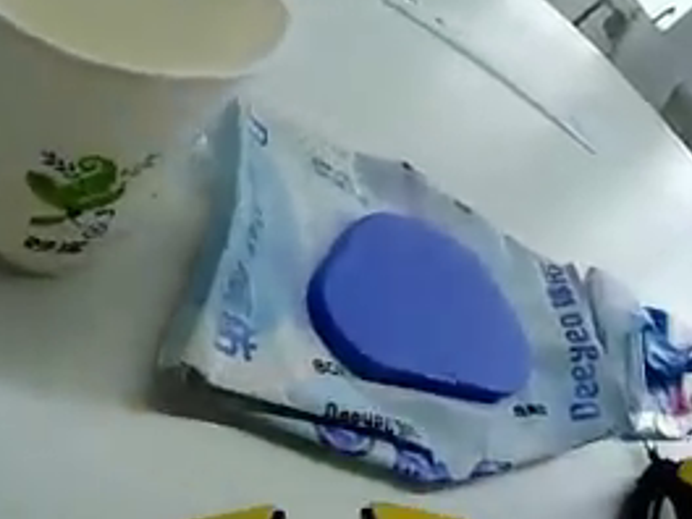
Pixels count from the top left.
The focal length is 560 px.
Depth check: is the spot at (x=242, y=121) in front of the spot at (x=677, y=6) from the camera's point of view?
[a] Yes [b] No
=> [a]
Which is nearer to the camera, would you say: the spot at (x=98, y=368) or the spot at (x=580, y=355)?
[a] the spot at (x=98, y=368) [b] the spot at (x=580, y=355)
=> [a]
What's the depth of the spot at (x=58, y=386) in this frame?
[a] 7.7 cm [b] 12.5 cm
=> [b]
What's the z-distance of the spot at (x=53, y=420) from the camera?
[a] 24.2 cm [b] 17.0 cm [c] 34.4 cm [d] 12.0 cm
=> [d]
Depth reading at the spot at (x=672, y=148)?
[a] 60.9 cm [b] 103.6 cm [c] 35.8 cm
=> [b]
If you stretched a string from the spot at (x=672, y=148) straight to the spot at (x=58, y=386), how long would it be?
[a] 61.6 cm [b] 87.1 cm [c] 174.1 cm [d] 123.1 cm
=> [d]
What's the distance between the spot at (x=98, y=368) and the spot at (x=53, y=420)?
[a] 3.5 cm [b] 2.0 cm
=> [b]
